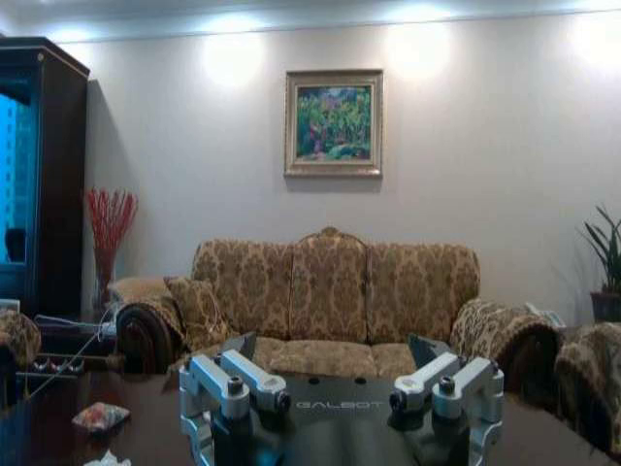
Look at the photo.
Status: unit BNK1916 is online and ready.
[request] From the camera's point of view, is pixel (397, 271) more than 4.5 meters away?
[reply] No
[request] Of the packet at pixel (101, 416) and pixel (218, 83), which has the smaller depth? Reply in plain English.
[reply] Of the packet at pixel (101, 416) and pixel (218, 83), the lower depth value goes to the packet at pixel (101, 416).
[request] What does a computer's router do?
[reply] Forwards data between networks
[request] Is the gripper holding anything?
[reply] No, neither gripper appears to be holding anything.
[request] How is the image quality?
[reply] Slightly soft, with bright ceiling lights
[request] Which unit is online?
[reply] BNK1916
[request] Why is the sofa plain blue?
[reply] The sofa isn't plain blue; it has a brown and tan pattern.
